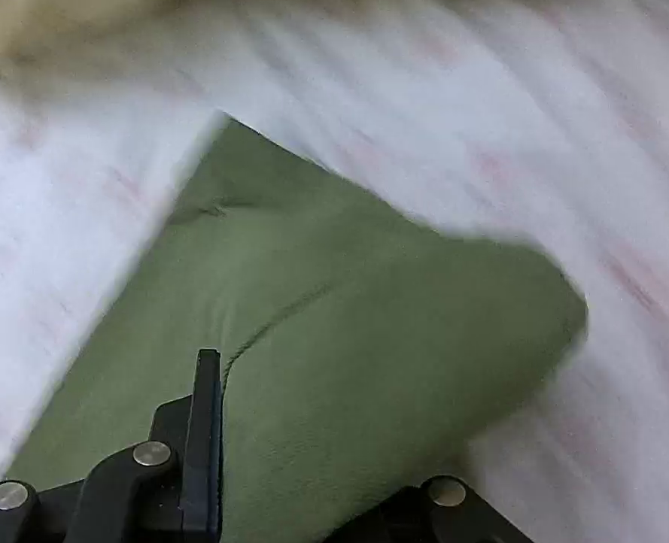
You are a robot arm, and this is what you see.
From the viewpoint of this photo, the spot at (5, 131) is 0.37 meters away.
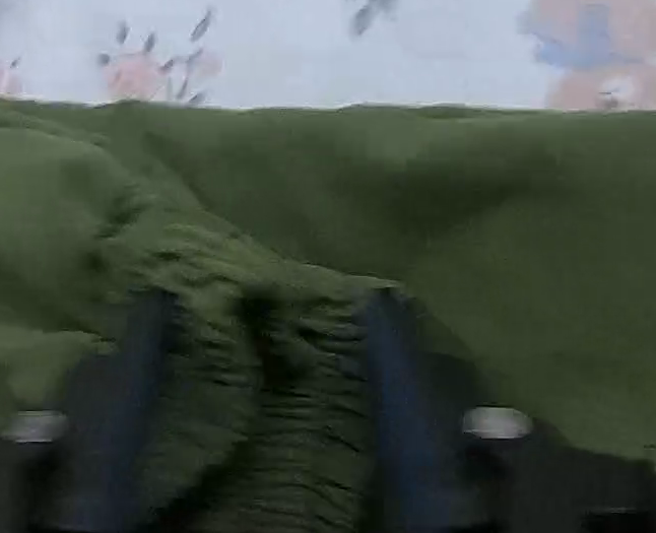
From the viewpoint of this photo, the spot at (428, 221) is 0.12 meters away.
